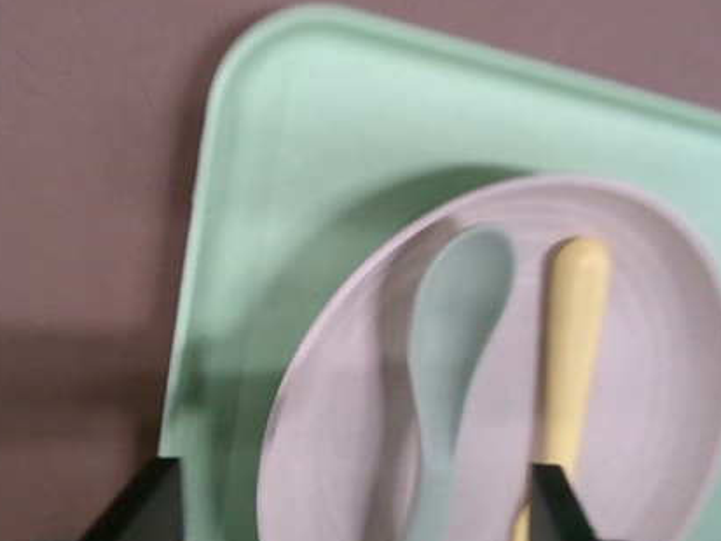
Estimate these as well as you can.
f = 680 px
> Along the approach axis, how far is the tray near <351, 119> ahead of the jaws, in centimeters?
5.7
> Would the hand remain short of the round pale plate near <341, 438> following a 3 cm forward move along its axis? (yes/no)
Yes
